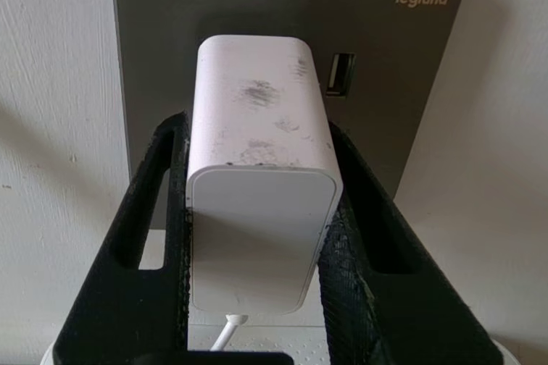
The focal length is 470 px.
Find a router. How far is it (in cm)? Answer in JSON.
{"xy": [311, 362], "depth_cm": 20.2}
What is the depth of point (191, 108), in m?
0.135
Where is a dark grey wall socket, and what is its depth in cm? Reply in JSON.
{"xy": [395, 85], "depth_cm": 13.1}
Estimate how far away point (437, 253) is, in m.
0.182
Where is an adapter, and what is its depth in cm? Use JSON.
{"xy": [261, 171], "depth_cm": 9.0}
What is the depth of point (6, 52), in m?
0.136
